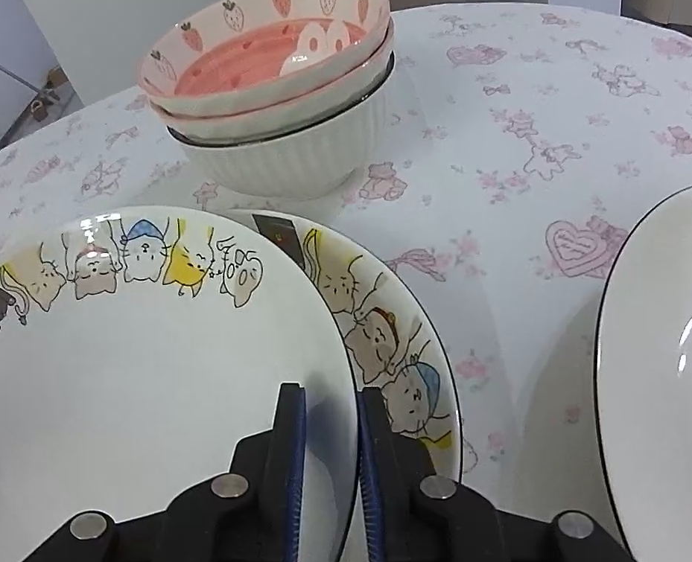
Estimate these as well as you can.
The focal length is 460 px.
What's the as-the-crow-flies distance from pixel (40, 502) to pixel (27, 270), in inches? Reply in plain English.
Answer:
Pixel (27, 270) lies at a distance from pixel (40, 502) of about 4.1 in.
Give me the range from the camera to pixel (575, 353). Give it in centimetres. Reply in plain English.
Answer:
The camera sees pixel (575, 353) at a depth of 16.1 cm.
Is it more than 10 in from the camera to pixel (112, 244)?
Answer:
no
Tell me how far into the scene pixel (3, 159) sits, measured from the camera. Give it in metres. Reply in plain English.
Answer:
Pixel (3, 159) sits 0.407 m from the camera.
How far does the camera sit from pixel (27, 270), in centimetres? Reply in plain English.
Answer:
From the viewpoint of this photo, pixel (27, 270) is 17.4 cm away.
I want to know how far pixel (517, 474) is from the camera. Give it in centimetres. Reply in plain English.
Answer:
From the lens, pixel (517, 474) is about 13.9 cm away.
